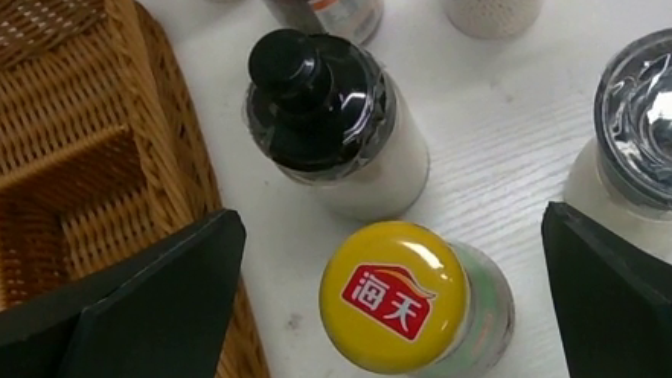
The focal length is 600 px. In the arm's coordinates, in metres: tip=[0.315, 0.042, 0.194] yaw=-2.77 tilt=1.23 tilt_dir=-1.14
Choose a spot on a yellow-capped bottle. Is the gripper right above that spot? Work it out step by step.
Yellow-capped bottle: at (396, 297)
Where the gripper would land: (390, 220)
Gap right in the picture ≈ 0.005 m
Gap up in the picture ≈ -0.020 m
Picture right, in the arm's axes = (cos(yaw), sin(yaw)) = (cos(-2.77), sin(-2.77)) = (-0.932, -0.363)
Picture up, in the arm's axes = (-sin(yaw), cos(yaw)) = (0.363, -0.932)
Move = gap right × picture right + gap up × picture up = 0.005 × (-0.932, -0.363) + (-0.020) × (0.363, -0.932) = (-0.012, 0.017) m
Goal = tip + move = (0.315, 0.042) + (-0.012, 0.017) = (0.303, 0.059) m
Length of the move = √((-0.012)² + 0.017²) = 0.021 m
Lined up (within 0.02 m)? 0.021 ≥ 0.02, so no
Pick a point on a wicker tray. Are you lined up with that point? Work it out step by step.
Wicker tray: at (58, 31)
Where the gripper would land: (390, 220)
Gap right in the picture ≈ -0.249 m
Gap up in the picture ≈ 0.168 m
Picture right, in the arm's axes = (cos(yaw), sin(yaw)) = (cos(-2.77), sin(-2.77)) = (-0.932, -0.363)
Picture up, in the arm's axes = (-sin(yaw), cos(yaw)) = (0.363, -0.932)
Move = gap right × picture right + gap up × picture up = -0.249 × (-0.932, -0.363) + 0.168 × (0.363, -0.932) = (0.293, -0.066) m
Goal = tip + move = (0.315, 0.042) + (0.293, -0.066) = (0.608, -0.024) m
Length of the move = √(0.293² + (-0.066)²) = 0.300 m
Lined up (within 0.02 m)? 0.300 ≥ 0.02, so no
